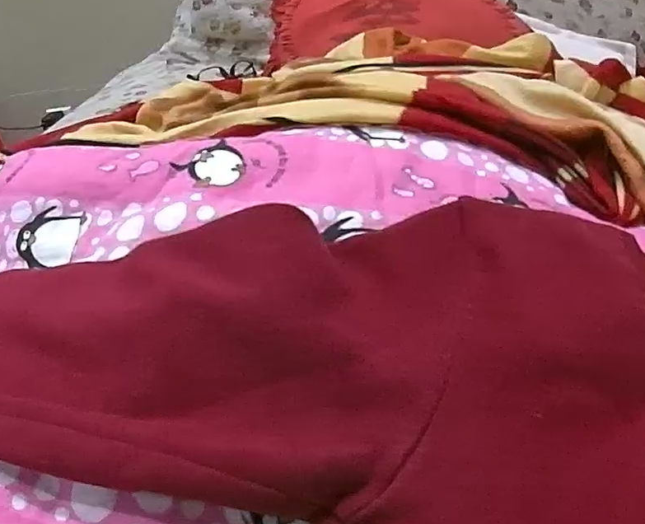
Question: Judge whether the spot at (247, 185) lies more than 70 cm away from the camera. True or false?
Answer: False.

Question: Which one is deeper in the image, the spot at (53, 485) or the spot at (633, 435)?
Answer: The spot at (633, 435).

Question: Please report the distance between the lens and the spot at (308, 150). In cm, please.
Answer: 32.3 cm.

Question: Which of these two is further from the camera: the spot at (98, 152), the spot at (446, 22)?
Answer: The spot at (446, 22).

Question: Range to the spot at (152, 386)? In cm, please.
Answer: 18.0 cm.

